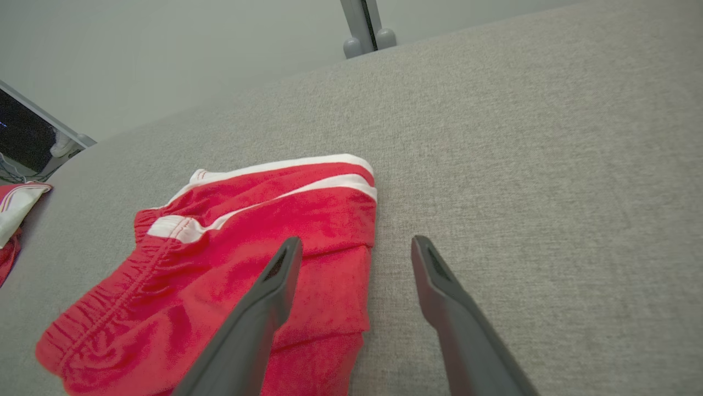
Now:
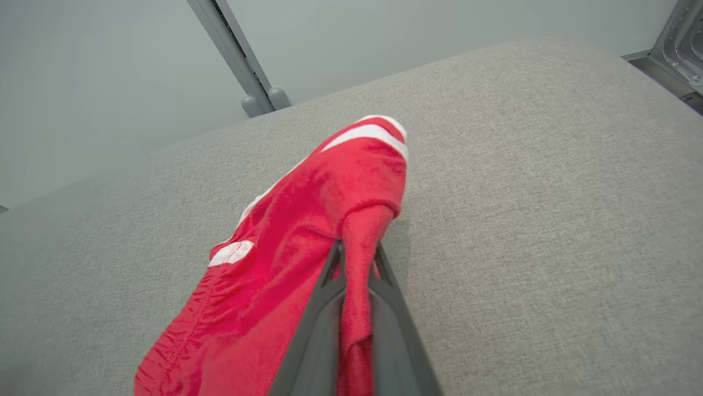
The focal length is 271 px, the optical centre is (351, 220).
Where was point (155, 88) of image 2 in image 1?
[254, 23]
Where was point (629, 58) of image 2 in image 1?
out of view
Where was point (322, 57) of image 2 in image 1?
out of view
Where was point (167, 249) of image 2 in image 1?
hidden
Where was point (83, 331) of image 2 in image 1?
hidden
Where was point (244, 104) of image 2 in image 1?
[346, 47]
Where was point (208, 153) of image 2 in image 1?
[348, 82]
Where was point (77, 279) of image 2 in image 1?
hidden
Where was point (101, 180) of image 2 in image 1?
[212, 110]
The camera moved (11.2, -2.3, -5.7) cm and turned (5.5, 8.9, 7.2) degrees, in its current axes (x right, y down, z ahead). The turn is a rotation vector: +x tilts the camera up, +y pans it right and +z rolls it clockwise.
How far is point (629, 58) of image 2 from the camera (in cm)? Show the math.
Same point in image 1: out of view, so can't triangulate
Depth ≈ 63.5 cm
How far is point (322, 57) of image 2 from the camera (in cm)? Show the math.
Same point in image 1: out of view, so can't triangulate
Depth ≈ 58.6 cm
